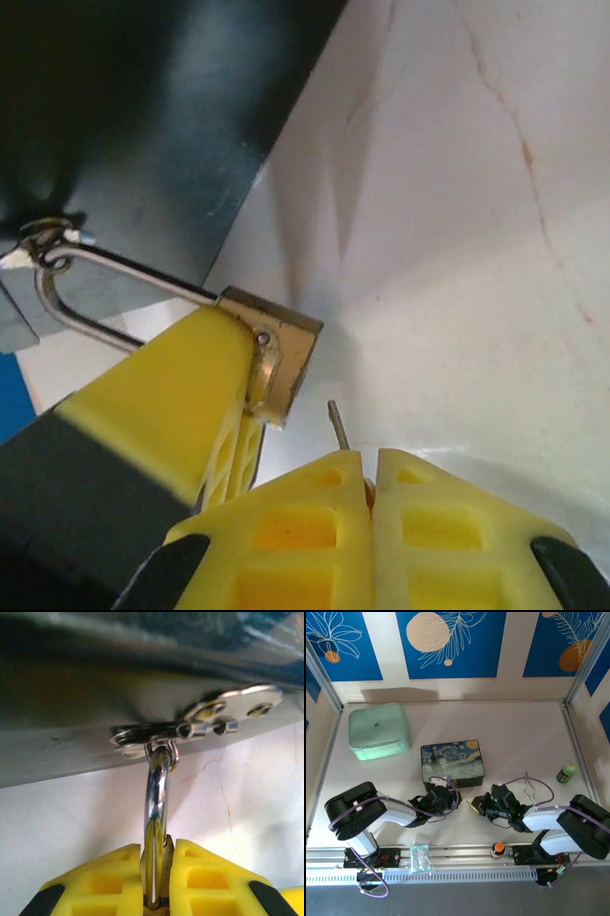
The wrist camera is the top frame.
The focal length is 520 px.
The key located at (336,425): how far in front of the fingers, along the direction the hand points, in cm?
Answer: 5.1 centimetres
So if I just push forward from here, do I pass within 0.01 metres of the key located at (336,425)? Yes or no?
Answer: no
